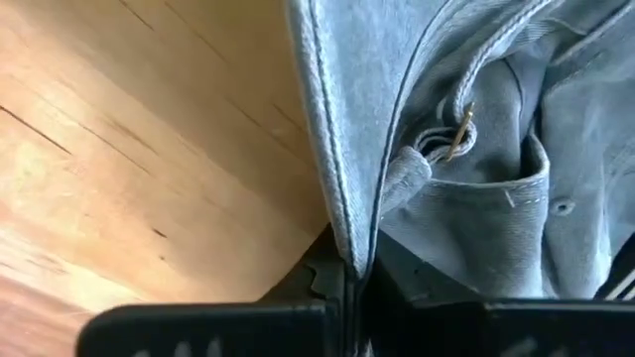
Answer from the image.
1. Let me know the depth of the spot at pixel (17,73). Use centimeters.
6.9 cm.
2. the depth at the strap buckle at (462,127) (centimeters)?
9.8 cm.
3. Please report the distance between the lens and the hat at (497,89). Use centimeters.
10.0 cm.
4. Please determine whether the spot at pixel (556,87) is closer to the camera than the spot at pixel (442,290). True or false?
False.
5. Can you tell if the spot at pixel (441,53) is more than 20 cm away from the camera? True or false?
False.
